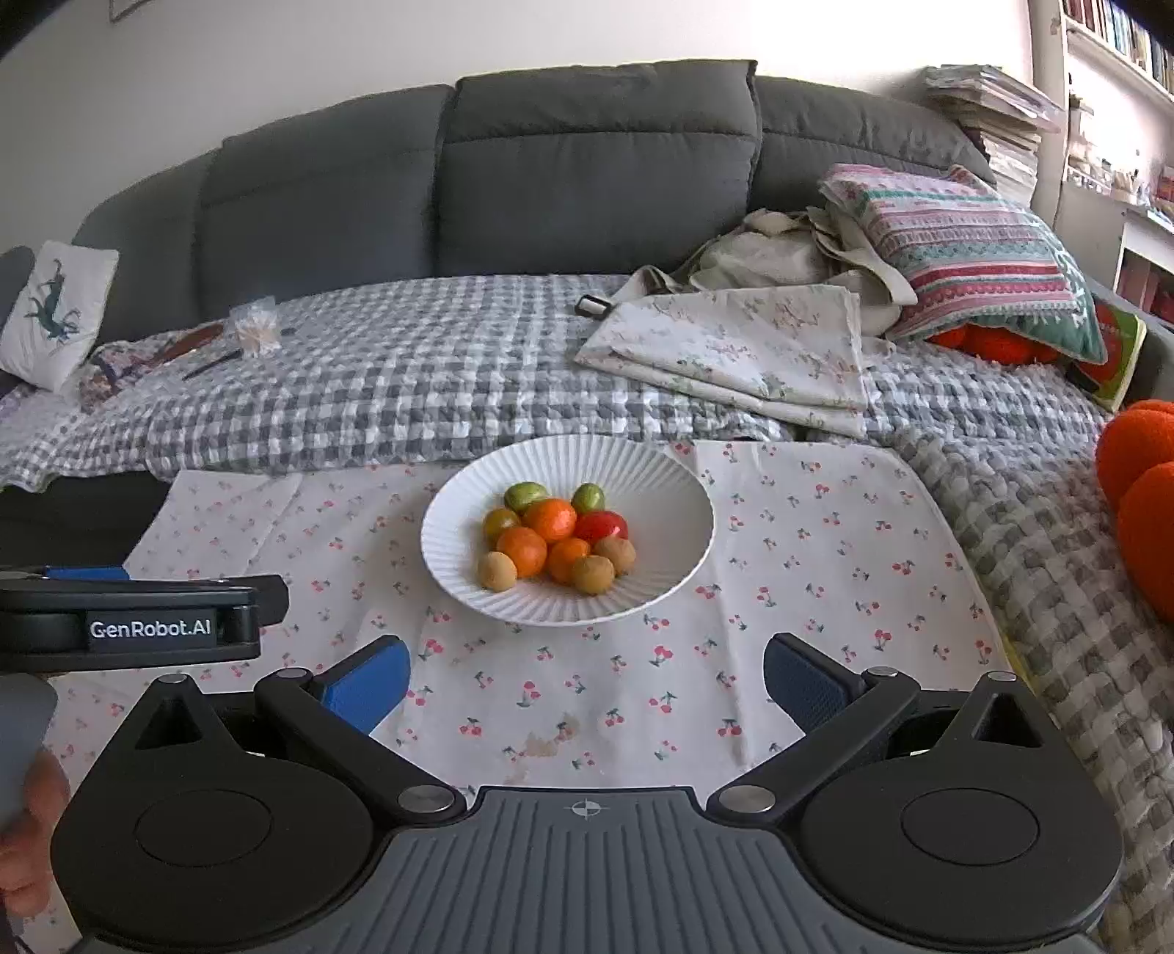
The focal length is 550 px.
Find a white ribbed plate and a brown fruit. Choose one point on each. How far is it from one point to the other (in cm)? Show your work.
White ribbed plate: at (666, 508), depth: about 42.2 cm
Brown fruit: at (613, 548), depth: about 37.3 cm
Offset across the image: about 5.1 cm
Depth offset = 42.2 - 37.3 = 4.9 cm
Total distance = sqrt(offset across the image^2 + depth offset^2) = sqrt(5.1^2 + 4.9^2) = 7.1 cm
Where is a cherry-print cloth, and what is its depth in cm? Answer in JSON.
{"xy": [833, 548], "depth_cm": 39.8}
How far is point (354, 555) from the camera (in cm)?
43.0
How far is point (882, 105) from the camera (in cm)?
76.3
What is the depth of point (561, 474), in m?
0.47
